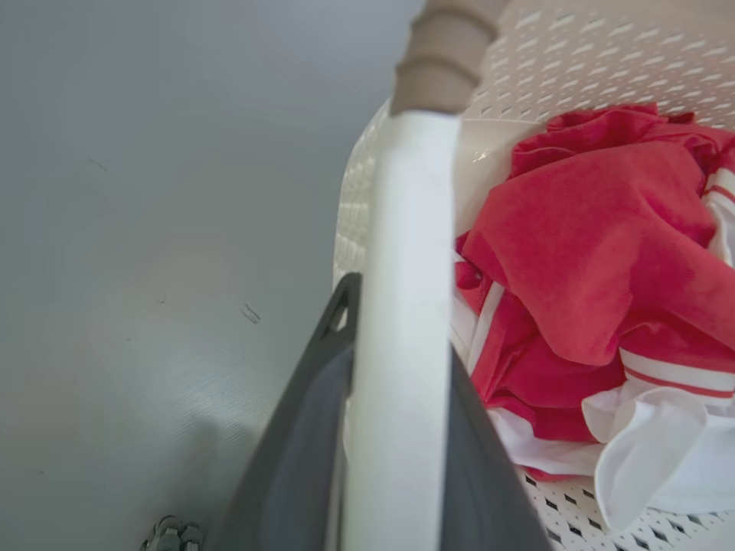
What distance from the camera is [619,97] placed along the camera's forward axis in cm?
18.3

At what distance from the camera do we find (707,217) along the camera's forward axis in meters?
0.165

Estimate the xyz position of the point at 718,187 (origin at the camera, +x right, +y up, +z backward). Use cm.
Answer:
(16.5, 4.1, -16.8)

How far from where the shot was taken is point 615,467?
0.511 feet

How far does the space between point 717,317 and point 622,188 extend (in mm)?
70

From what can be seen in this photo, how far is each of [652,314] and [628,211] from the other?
0.049 meters

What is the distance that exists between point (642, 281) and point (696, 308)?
0.025 meters

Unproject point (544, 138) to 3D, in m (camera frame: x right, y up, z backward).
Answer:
(0.093, 0.071, -0.191)

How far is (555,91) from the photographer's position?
178 mm

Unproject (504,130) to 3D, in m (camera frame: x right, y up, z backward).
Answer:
(0.075, 0.079, -0.200)

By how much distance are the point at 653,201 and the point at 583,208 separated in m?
0.031

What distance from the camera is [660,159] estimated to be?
16.2 centimetres

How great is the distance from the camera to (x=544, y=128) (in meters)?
0.199

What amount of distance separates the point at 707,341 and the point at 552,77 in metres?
0.135

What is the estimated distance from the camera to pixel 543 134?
7.67 inches

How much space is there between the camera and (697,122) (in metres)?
0.185

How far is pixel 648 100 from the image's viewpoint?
17.9cm

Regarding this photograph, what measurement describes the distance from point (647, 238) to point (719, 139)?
2.94 inches
